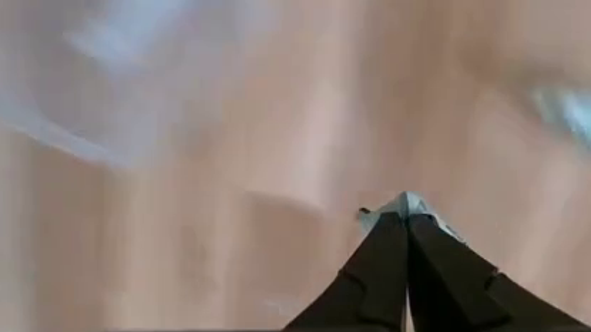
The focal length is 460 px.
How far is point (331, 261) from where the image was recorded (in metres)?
0.204

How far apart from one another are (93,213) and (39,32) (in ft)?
0.253

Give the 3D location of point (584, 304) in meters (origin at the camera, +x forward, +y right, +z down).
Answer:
(0.187, 0.127, 0.061)

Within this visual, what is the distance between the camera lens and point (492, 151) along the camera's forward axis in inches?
6.91

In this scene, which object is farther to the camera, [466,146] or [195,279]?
[195,279]

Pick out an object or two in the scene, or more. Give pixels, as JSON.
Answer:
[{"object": "packet", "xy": [402, 204]}]

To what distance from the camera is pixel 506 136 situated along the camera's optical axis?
0.173 m

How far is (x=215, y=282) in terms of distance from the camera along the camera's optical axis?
217 millimetres

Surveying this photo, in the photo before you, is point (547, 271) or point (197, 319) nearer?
point (547, 271)

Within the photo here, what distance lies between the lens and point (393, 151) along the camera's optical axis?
0.602 feet

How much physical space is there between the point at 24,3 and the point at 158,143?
0.237 ft

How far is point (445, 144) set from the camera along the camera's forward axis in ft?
0.586

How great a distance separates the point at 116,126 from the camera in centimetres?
20.2

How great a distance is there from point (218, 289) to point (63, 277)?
72mm

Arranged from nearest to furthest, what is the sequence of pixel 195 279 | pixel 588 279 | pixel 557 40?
pixel 557 40, pixel 588 279, pixel 195 279

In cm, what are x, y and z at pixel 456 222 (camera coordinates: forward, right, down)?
(18.7, 6.8, 2.4)

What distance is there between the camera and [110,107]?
200mm

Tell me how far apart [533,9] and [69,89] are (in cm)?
18.5
